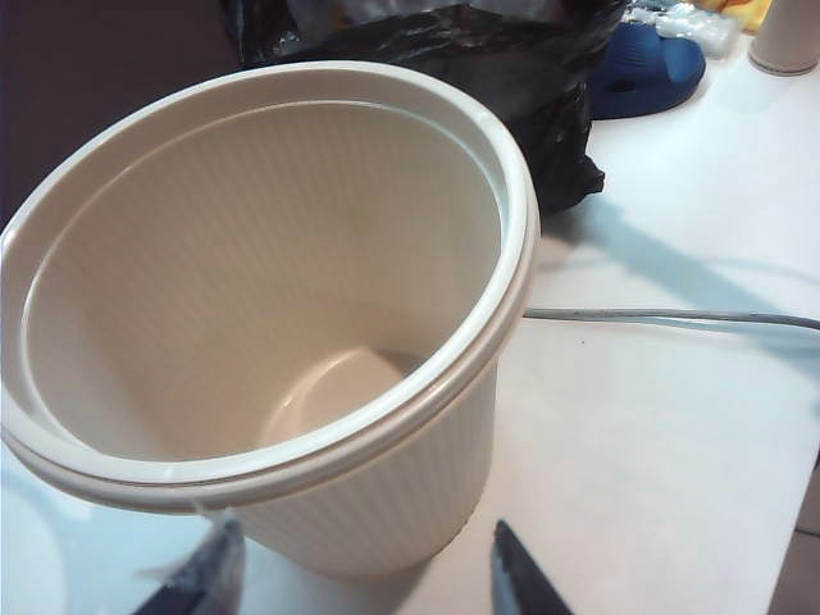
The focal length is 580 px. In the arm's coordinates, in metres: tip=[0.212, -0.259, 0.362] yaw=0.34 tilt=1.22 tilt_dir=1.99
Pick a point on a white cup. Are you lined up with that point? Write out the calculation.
White cup: at (265, 285)
Going straight down, the gripper lands: below the image
Gap right in the image ≈ -0.143 m
Gap up in the image ≈ 0.246 m
Image right, in the arm's axes = (cos(yaw), sin(yaw)) = (cos(0.34), sin(0.34)) = (0.943, 0.333)
Image up, in the arm's axes = (-sin(yaw), cos(yaw)) = (-0.333, 0.943)
Move = gap right × image right + gap up × image up = -0.143 × (0.943, 0.333) + 0.246 × (-0.333, 0.943) = (-0.217, 0.184) m
Goal = tip + move = (0.212, -0.259) + (-0.217, 0.184) = (-0.005, -0.075) m
Distance to move = √((-0.217)² + 0.184²) = 0.285 m
Lined up (within 0.02 m)? 0.285 ≥ 0.02, so no
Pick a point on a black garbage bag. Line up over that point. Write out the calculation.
Black garbage bag: at (525, 64)
Going straight down, the gripper lands: below the image
Gap right in the image ≈ 0.053 m
Gap up in the image ≈ 0.336 m
Image right, in the arm's axes = (cos(yaw), sin(yaw)) = (cos(0.34), sin(0.34)) = (0.943, 0.333)
Image up, in the arm's axes = (-sin(yaw), cos(yaw)) = (-0.333, 0.943)
Move = gap right × image right + gap up × image up = 0.053 × (0.943, 0.333) + 0.336 × (-0.333, 0.943) = (-0.062, 0.334) m
Goal = tip + move = (0.212, -0.259) + (-0.062, 0.334) = (0.150, 0.075) m
Distance to move = √((-0.062)² + 0.334²) = 0.340 m
Already lined up (within 0.02 m)? 0.340 ≥ 0.02, so no
